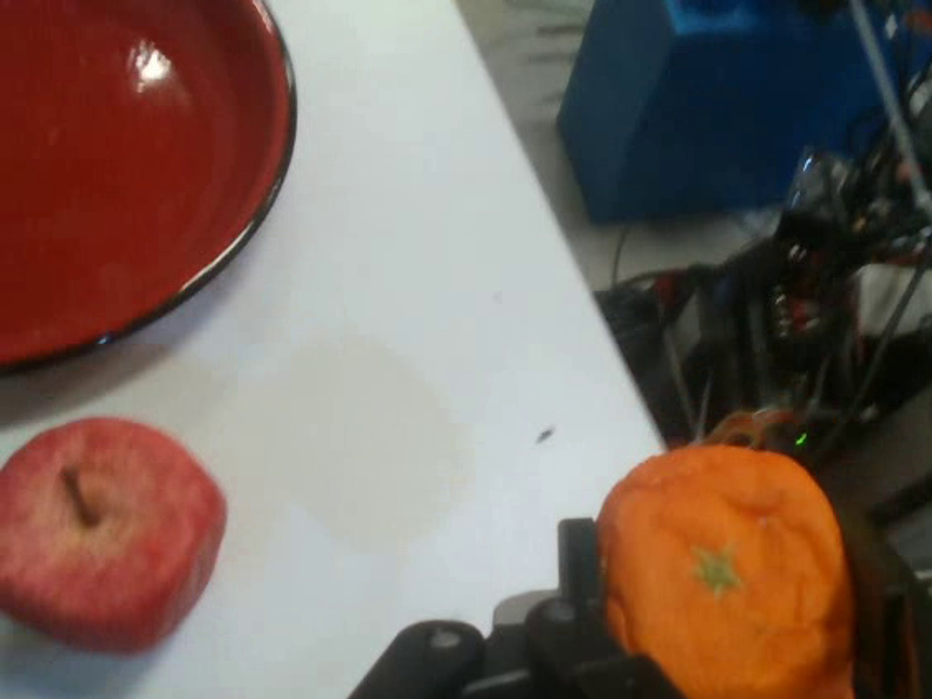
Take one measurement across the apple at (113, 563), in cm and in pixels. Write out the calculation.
Actual size ≈ 6.9 cm
Edges: (113, 418), (113, 651)
Apparent size = 651 - 418 = 233 px
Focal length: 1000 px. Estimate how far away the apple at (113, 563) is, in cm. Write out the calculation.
Distance from the camera = focal length * actual size / apparent size = 1000 * 6.9 / 233 = 29.6 cm
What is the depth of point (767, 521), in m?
0.166
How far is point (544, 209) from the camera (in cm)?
44.8
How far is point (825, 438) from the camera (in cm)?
68.1
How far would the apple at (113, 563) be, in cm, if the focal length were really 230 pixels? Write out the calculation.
Distance from the camera = focal length * actual size / apparent size = 230 * 6.9 / 233 = 6.8 cm
